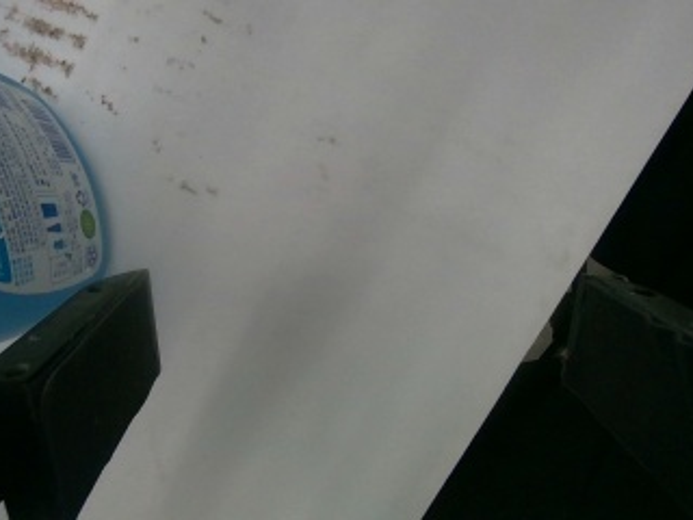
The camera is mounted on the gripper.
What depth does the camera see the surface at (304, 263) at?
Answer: around 19.6 cm
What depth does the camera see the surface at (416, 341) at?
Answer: around 20.6 cm
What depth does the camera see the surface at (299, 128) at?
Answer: around 19.0 cm
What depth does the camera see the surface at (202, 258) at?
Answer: around 19.1 cm
